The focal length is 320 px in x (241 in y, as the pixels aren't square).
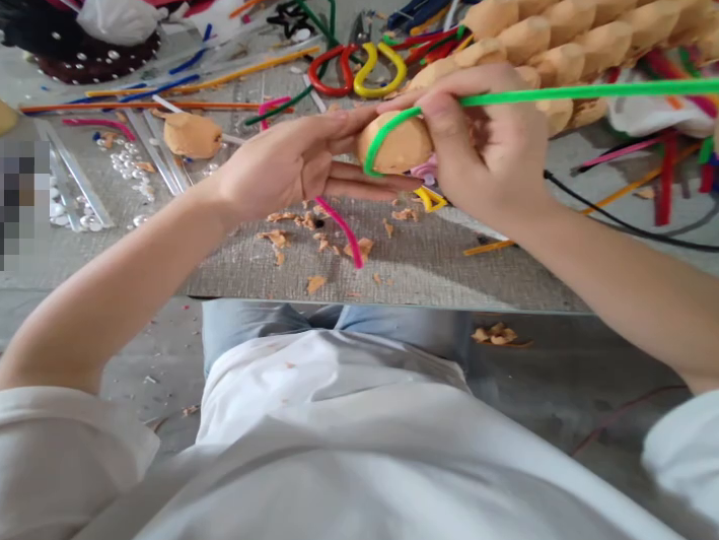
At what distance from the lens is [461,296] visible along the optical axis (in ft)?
0.948

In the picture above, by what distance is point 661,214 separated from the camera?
331 mm

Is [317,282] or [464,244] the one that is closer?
[317,282]

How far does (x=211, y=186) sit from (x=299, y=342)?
1.136 feet

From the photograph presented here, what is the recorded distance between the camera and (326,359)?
0.412m

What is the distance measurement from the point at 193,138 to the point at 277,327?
417 mm

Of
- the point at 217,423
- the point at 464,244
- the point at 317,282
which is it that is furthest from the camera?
the point at 217,423

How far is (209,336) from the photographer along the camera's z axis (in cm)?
57.3

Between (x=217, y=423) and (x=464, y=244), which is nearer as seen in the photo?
(x=464, y=244)

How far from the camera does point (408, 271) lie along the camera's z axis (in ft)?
0.949

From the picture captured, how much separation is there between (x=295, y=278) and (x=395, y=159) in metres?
0.153

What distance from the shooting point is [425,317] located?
0.529 metres

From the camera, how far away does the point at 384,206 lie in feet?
0.993

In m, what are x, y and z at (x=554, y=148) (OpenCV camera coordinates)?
(0.194, -0.165, 0.341)

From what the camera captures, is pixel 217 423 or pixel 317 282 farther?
pixel 217 423

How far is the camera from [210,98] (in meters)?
0.322

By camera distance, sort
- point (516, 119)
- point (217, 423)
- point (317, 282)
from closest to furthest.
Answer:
point (516, 119)
point (317, 282)
point (217, 423)

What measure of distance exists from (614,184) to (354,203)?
0.817 ft

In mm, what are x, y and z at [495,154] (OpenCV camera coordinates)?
(75, -87, 185)

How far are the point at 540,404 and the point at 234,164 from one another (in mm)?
1381

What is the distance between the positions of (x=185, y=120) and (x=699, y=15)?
0.489m

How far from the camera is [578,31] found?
32.0 cm

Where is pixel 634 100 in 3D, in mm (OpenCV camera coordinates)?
(278, -233, 352)
